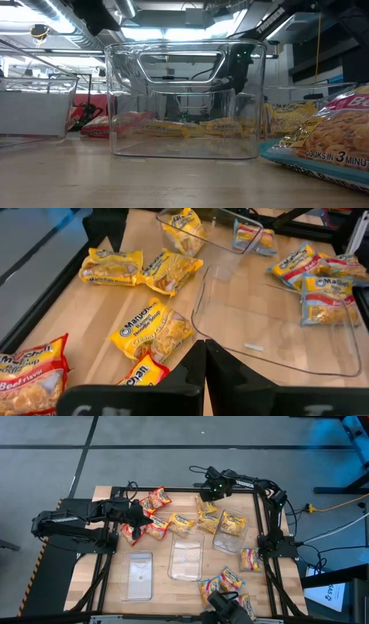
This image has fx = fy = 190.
Is the yellow packet at pixel column 155, row 330 left or right of the gripper, and by how much? No need to be exact.

Roughly 0.07 m to the left.

Would a 0.1 m advance of the TCP along its approach vector fall short of the yellow packet at pixel column 155, row 330?

Yes

